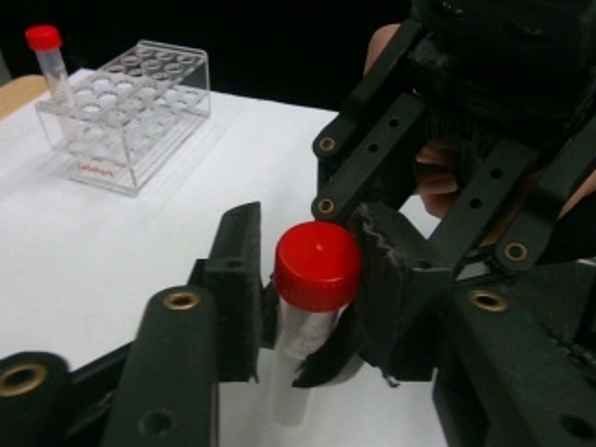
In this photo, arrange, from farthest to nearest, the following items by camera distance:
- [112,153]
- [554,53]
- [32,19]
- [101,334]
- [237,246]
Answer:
[32,19], [112,153], [101,334], [554,53], [237,246]

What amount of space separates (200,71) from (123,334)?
0.277m

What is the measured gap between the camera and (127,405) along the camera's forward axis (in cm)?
4.7

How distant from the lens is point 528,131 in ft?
0.374

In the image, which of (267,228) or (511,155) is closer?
(511,155)

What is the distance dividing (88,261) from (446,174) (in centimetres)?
25.4

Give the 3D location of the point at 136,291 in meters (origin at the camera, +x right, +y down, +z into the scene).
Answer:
(-0.113, 0.047, 0.275)

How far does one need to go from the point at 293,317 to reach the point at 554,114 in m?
0.085

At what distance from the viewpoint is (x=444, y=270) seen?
2.83 inches

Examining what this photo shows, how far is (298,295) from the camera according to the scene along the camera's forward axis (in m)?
0.088

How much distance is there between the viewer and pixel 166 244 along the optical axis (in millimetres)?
309

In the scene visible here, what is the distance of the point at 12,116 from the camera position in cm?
42.8

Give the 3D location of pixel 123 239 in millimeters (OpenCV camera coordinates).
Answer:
(-137, 12, 310)

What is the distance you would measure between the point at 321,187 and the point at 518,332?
0.090m

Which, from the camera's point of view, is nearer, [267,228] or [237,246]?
[237,246]

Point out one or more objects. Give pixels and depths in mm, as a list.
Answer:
- red cap (319, 267): 88 mm

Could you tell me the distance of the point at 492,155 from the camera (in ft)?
0.382

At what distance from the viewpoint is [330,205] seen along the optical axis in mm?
132
